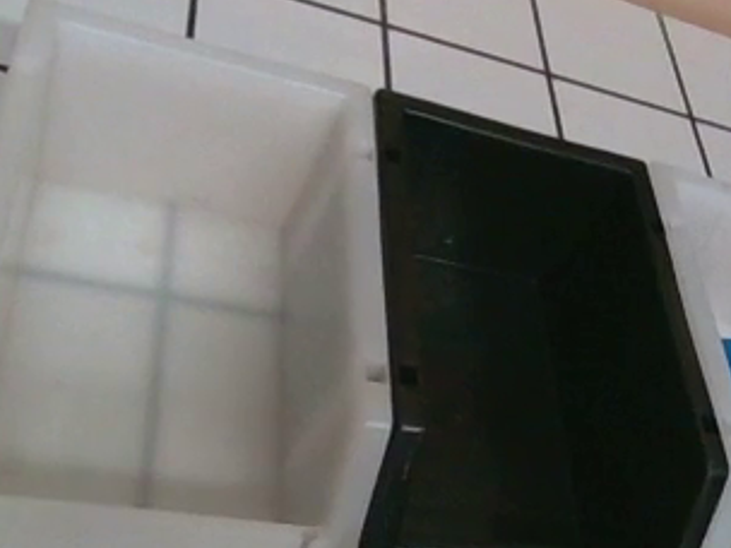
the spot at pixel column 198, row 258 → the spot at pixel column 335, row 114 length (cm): 8.0
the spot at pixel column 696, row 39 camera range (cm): 63.0
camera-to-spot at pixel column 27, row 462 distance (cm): 30.5
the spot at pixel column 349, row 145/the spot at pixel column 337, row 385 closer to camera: spot at pixel column 337, row 385
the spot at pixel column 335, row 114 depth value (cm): 35.1
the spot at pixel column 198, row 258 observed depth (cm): 37.7
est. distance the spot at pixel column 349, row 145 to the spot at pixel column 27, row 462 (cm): 15.0
